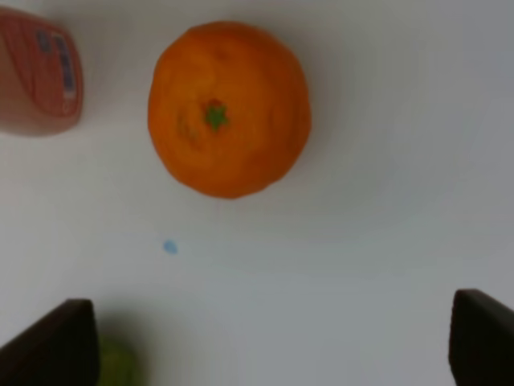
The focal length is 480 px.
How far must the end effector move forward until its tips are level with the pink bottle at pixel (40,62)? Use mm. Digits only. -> 119
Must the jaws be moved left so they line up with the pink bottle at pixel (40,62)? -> yes
